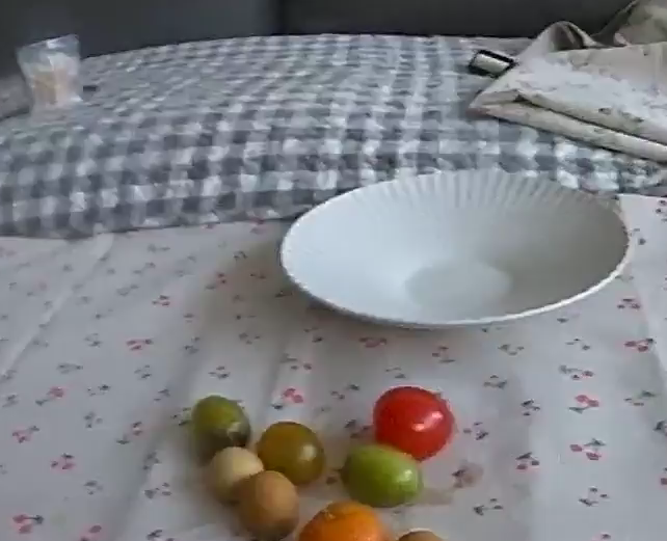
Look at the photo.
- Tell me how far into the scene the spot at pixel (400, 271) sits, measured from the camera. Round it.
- Approximately 0.51 metres
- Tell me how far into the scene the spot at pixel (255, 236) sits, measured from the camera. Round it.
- Approximately 0.59 metres
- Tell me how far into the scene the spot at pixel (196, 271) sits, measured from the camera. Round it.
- Approximately 0.56 metres
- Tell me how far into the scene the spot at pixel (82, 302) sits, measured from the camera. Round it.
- Approximately 0.54 metres
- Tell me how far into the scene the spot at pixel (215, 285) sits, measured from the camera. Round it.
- Approximately 0.53 metres
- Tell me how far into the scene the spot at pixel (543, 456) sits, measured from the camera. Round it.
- Approximately 0.34 metres
